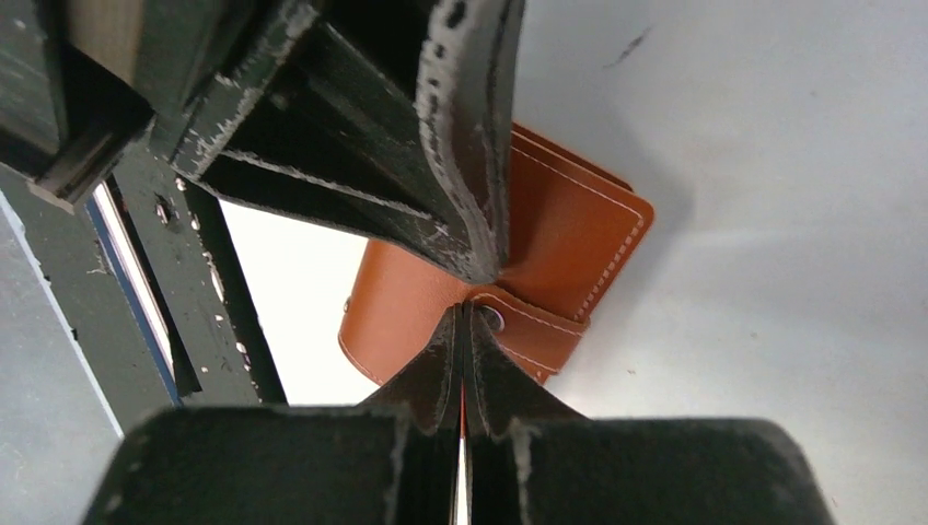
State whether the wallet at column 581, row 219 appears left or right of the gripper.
right
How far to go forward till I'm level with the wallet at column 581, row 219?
10 mm
